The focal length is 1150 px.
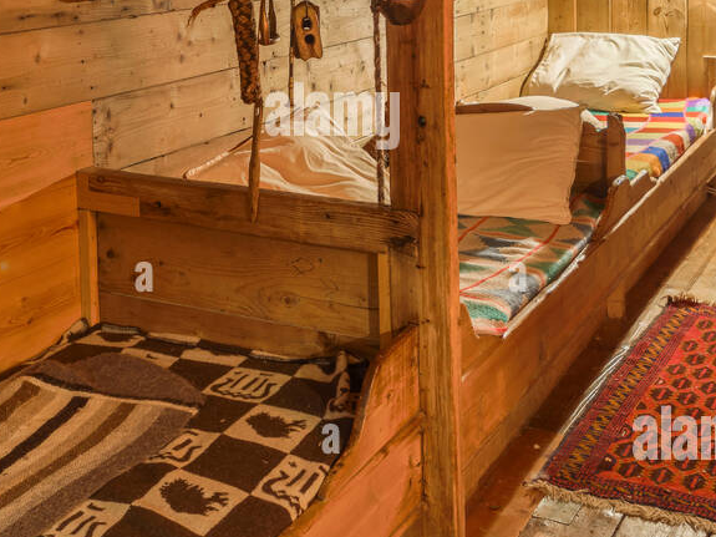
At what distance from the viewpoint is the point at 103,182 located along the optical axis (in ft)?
10.0

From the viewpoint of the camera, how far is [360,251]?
276 centimetres

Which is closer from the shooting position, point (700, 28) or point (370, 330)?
point (370, 330)

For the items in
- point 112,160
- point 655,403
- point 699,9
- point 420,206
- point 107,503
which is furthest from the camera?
point 699,9

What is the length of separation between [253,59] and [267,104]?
1.25 meters

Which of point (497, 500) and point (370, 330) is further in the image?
point (497, 500)

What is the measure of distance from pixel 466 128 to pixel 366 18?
623mm

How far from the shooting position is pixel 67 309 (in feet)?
10.3

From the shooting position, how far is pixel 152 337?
3.07 m

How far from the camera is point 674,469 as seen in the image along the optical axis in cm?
355

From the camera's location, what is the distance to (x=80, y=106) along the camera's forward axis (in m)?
3.06

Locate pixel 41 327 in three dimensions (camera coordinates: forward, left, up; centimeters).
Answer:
(305, 84, -15)

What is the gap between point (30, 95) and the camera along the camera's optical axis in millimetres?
2897

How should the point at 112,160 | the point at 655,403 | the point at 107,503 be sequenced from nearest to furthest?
the point at 107,503, the point at 112,160, the point at 655,403

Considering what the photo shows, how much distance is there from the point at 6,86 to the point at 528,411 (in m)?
1.99

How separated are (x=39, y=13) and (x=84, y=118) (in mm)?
322

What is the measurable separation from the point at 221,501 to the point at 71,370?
708 mm

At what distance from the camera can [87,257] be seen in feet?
10.3

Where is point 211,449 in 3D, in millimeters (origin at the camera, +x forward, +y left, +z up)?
(2466, 311, -379)

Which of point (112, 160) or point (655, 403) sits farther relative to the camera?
point (655, 403)

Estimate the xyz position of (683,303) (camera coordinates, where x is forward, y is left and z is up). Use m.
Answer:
(4.94, -1.38, -0.14)

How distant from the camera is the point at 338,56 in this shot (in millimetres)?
4335

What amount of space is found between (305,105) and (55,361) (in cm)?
156
